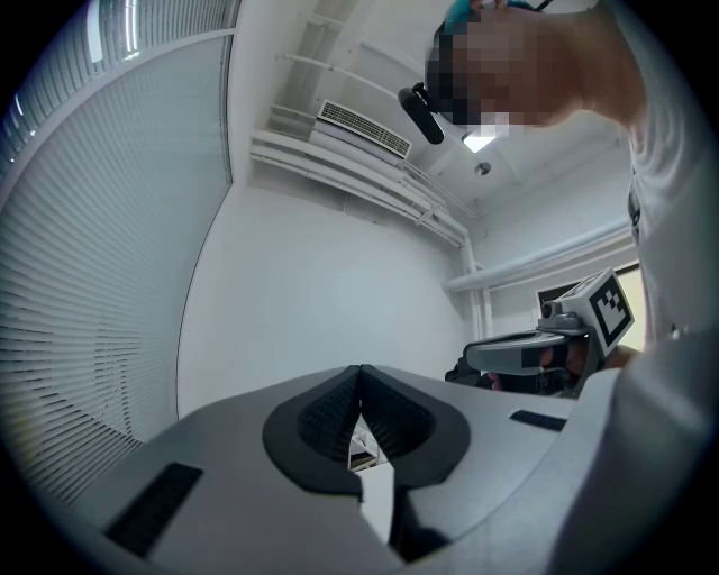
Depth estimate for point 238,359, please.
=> 0.99 m
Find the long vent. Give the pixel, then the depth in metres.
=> 363,128, 1.07 m
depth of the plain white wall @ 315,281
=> 1.42 m
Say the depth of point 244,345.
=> 1.04 m
